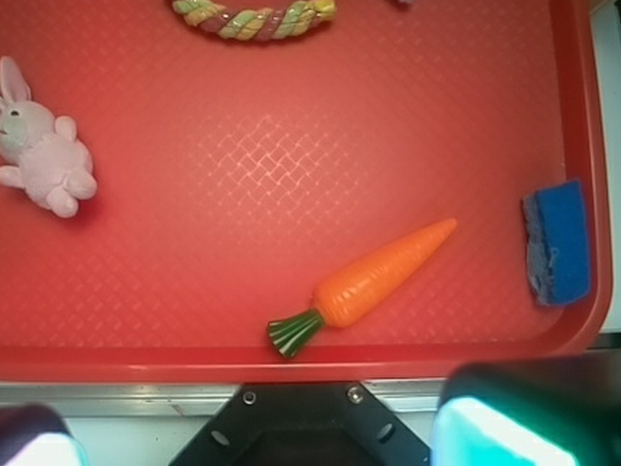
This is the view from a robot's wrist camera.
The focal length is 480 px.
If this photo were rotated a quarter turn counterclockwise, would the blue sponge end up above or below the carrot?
above
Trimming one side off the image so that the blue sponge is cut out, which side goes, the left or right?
right
